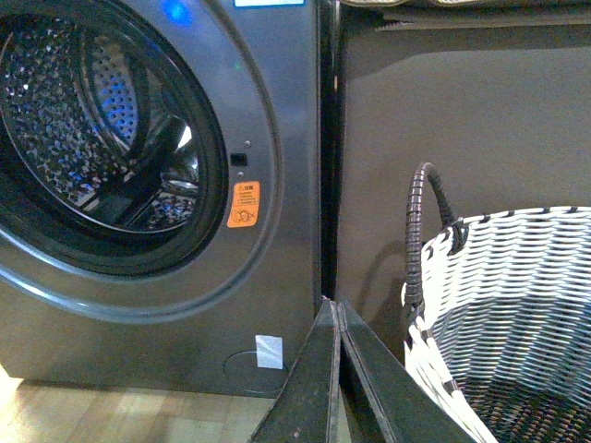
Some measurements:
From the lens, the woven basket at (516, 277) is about 44.4 cm away.
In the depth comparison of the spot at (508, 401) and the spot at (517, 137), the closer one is the spot at (517, 137).
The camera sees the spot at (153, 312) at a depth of 57.9 cm.
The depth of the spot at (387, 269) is 50.7 cm.
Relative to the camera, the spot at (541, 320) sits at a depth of 47.8 cm.
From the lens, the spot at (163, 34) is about 36.4 cm away.
